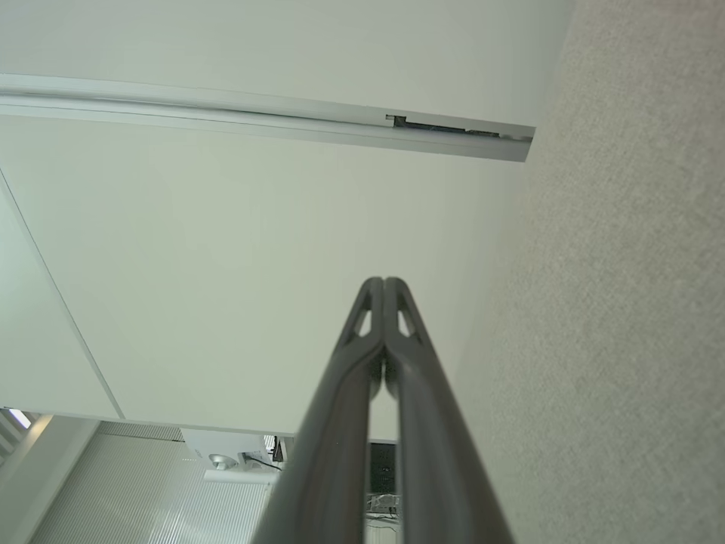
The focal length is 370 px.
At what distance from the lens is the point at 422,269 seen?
802mm

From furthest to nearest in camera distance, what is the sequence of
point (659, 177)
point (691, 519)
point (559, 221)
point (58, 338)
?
1. point (58, 338)
2. point (559, 221)
3. point (659, 177)
4. point (691, 519)

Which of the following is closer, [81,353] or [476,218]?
[476,218]

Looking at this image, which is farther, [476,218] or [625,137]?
[476,218]

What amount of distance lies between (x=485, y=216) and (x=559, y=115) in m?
0.440

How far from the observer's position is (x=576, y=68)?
0.854ft

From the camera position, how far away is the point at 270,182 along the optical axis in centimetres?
70.5

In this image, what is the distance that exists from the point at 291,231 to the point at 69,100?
440mm

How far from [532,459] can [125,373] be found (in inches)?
46.18

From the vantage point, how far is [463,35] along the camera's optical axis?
534 mm

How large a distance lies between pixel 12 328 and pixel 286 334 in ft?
2.416

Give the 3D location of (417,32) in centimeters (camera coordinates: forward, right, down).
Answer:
(53.7, 8.1, -35.8)

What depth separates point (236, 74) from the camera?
1.947ft

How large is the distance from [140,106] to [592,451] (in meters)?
0.789

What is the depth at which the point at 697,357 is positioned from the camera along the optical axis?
0.455 ft

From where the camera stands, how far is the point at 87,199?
0.759 metres

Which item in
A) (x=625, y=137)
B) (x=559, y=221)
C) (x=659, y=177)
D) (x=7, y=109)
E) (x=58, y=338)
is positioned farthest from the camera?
(x=58, y=338)

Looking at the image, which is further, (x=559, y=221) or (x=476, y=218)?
(x=476, y=218)

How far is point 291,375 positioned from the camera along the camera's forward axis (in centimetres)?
106.2

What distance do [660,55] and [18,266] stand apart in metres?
1.189

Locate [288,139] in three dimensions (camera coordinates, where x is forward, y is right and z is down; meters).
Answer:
(0.653, -0.130, -0.233)

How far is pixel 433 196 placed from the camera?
696 millimetres

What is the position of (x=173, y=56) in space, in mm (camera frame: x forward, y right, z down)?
(586, -296, -339)
